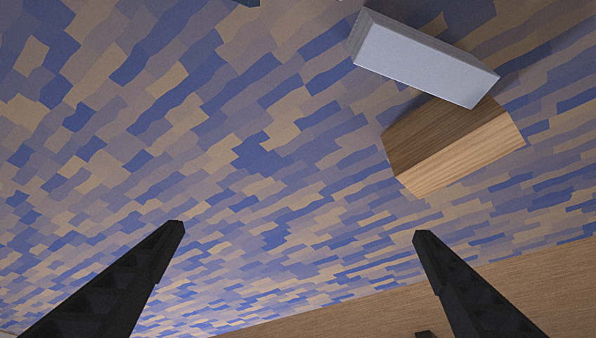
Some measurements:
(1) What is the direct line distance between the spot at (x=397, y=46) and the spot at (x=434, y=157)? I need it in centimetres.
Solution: 11
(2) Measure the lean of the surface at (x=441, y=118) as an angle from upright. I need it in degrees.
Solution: 0
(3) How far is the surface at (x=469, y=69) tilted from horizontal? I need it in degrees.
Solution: 1
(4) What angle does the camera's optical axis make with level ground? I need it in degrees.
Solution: 48
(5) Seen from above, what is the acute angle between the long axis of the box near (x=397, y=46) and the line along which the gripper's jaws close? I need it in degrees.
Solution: 19
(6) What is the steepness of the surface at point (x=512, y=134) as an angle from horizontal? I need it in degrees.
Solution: 0
